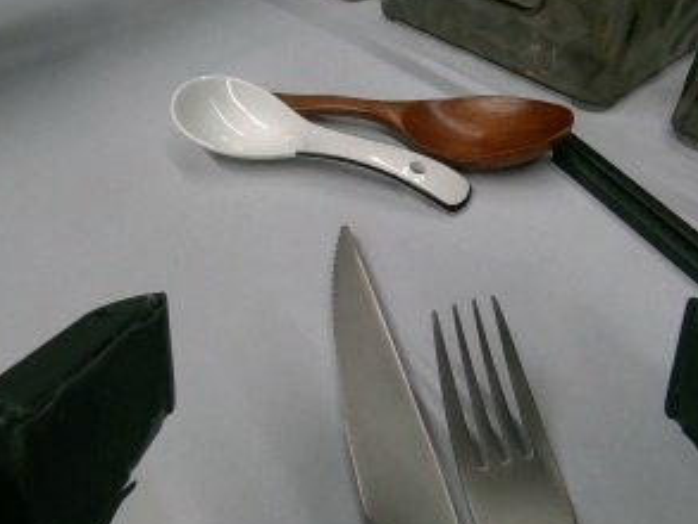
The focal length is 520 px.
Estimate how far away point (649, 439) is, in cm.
12.8
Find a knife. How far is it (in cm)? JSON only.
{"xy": [399, 479], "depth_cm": 12.7}
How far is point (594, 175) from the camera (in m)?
0.184
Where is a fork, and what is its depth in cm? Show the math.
Pixel: (513, 479)
Opposite edges: (456, 449), (539, 420)
Apparent size = √((539 - 456)² + (449 - 420)²) = 88 px
True size ≈ 2.3 cm
Depth = focal length × true size / apparent size = 520 × 2.3 / 88 = 13.6 cm
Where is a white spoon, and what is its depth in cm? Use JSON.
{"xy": [232, 115], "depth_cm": 22.6}
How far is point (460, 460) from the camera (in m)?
0.129
